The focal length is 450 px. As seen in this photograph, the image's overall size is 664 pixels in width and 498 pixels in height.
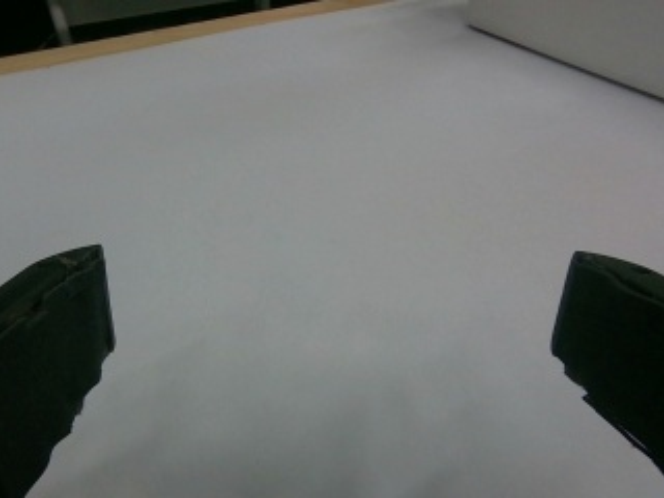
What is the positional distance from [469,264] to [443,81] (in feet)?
0.663

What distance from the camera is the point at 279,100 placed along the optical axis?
323mm

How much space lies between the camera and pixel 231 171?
0.256m

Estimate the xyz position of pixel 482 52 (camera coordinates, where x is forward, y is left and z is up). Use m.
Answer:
(0.412, -0.133, 0.174)

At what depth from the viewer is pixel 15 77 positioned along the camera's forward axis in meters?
0.324

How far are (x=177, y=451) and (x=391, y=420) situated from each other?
0.073m

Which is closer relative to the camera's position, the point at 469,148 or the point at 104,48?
the point at 469,148

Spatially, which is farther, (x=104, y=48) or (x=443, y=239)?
(x=104, y=48)

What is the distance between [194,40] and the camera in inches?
15.75

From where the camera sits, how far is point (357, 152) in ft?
0.918

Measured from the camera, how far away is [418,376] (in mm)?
172

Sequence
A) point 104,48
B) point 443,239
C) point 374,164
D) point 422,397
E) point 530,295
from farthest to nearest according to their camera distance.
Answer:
point 104,48, point 374,164, point 443,239, point 530,295, point 422,397

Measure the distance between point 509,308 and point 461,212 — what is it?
6.4 cm

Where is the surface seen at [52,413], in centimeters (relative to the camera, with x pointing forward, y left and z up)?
(6.7, 4.4, -2.6)

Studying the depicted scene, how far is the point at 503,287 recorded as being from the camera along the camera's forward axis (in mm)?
209

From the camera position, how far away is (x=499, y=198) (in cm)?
25.7

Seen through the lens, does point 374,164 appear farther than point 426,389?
Yes

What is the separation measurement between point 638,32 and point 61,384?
0.429 metres

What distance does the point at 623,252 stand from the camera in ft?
0.765

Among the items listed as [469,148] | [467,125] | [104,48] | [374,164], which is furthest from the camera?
[104,48]

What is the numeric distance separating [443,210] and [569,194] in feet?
0.256

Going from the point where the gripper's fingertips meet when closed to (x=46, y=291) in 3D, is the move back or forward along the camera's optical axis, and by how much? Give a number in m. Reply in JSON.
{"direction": "back", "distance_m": 0.047}

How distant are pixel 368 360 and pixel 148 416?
82 mm

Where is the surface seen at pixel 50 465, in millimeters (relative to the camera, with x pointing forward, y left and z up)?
(134, 89, -69)

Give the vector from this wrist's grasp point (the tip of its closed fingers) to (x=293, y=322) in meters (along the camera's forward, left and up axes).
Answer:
(0.070, 0.015, -0.022)

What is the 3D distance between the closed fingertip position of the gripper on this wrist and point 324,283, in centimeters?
8.7

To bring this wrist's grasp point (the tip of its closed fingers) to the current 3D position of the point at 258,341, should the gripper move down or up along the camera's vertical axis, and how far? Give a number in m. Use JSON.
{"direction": "down", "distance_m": 0.029}
